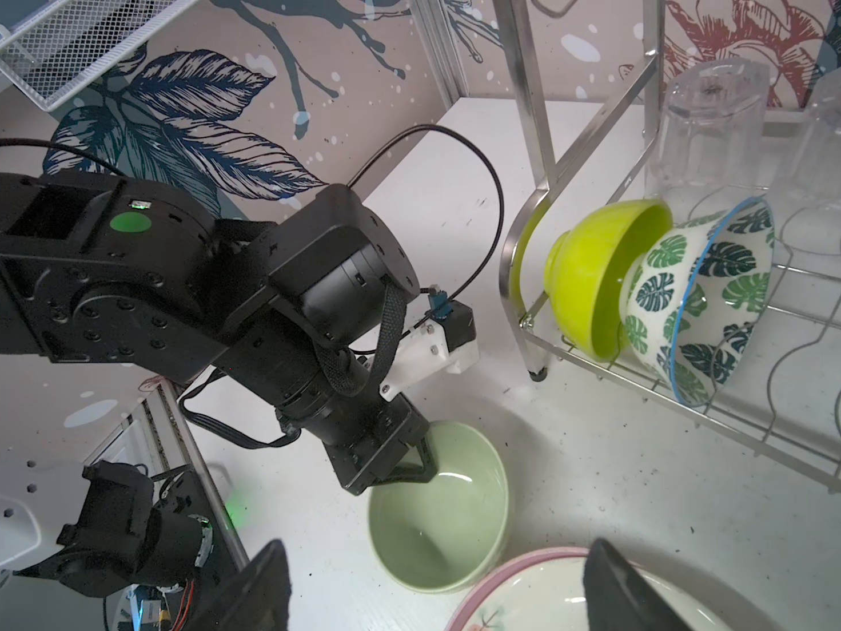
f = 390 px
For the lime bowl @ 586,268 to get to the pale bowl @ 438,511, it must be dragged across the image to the left.
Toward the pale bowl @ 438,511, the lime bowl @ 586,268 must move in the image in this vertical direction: down.
